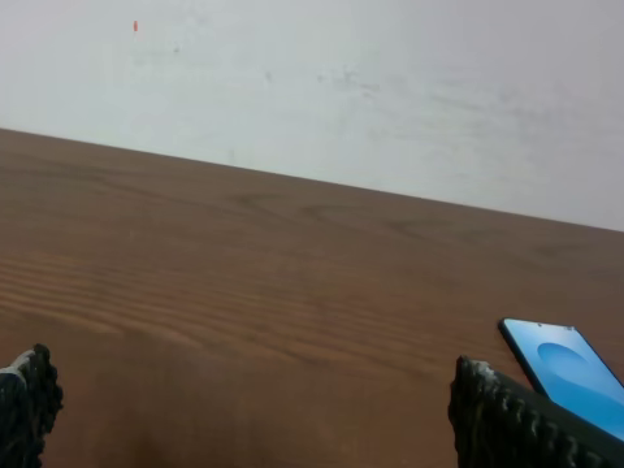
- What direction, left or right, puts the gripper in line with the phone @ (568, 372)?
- Right
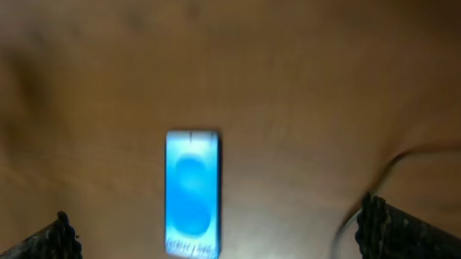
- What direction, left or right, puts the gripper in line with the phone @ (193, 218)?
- Left
